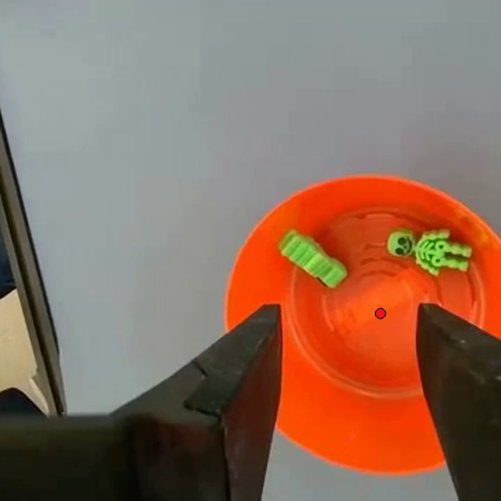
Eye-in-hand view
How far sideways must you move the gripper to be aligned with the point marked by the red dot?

2.3 centimetres to the right

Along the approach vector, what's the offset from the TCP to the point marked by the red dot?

~9.2 centimetres

